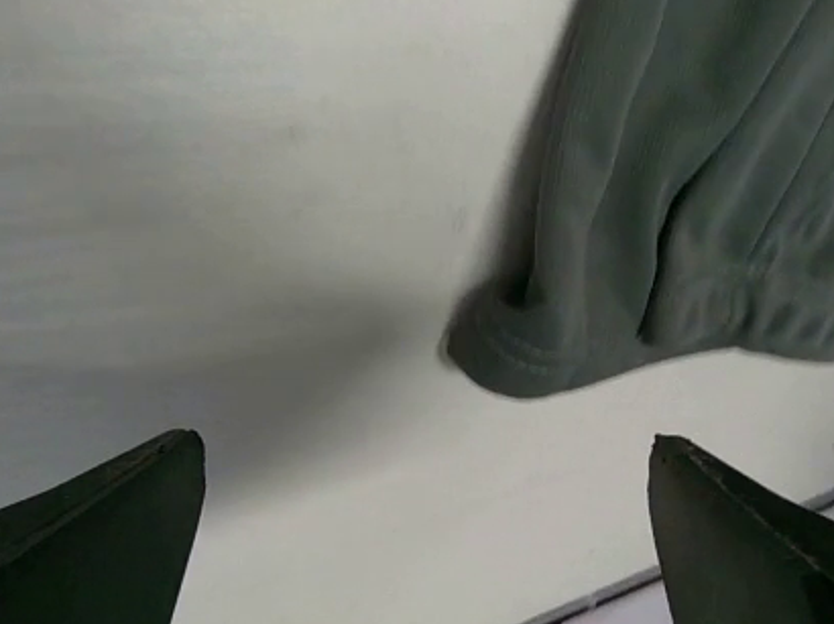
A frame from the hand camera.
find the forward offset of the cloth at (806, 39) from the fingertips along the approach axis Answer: 0.106 m
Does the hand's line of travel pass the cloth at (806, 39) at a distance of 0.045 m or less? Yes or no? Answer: no
